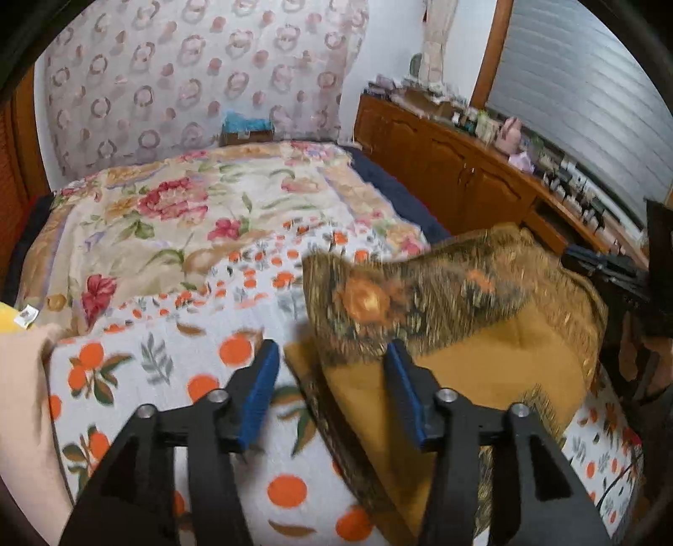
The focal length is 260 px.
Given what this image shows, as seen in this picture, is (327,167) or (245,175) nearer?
(245,175)

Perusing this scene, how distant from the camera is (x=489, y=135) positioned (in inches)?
45.25

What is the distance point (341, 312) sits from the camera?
0.464 feet

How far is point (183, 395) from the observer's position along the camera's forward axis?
0.126 m

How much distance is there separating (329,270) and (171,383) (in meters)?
0.124

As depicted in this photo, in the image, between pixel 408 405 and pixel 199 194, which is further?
pixel 199 194

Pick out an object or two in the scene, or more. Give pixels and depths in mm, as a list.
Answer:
- mustard-and-brown patterned cloth [459,294]: 162 mm
- orange-print sheet [168,369]: 134 mm

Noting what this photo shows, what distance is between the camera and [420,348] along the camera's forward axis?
14.2cm

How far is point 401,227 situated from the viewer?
76.0 centimetres

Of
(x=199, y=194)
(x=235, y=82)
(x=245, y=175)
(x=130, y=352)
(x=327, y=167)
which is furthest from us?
(x=235, y=82)

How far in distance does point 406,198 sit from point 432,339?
2.823 feet

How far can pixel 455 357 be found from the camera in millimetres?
140

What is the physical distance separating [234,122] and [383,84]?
108.7 cm

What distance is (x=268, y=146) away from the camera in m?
1.030

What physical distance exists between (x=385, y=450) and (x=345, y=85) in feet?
6.947

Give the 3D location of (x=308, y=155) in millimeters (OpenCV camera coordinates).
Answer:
(-114, -540, 1037)

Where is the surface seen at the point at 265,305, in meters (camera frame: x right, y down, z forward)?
(-0.049, 0.019, 0.180)

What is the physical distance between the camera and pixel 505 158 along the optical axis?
1.020 metres
